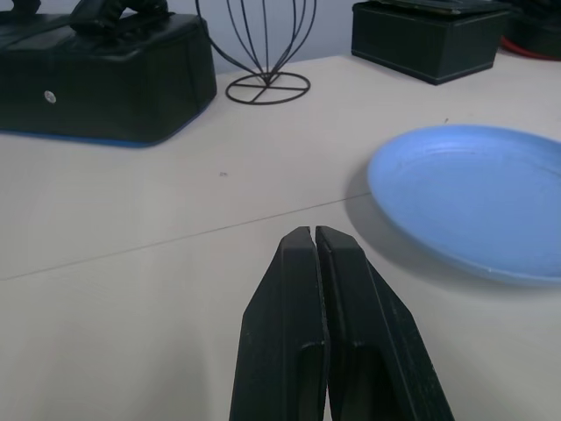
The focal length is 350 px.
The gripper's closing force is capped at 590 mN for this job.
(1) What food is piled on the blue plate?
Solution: None; the plate is empty.
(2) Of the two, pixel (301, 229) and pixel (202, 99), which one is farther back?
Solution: Pixel (202, 99).
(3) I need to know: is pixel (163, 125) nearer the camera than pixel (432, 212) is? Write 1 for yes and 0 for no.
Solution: 0
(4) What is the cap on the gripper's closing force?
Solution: The closing force is capped at 590 mN.
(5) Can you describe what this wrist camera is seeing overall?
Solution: A dark two-fingered gripper points out over a pale tabletop with a thin line running across it. A blue plate lies to the right, and a round-based wire stand is at the back. Dark box-like equipment sits along the far edge on both sides of the stand.
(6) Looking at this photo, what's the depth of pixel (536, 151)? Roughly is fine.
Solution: 308 millimetres.
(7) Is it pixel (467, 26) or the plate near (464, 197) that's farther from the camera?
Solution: Pixel (467, 26).
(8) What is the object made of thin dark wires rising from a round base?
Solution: It is a wire stand or rack, with thin wires that spread outward as they rise.
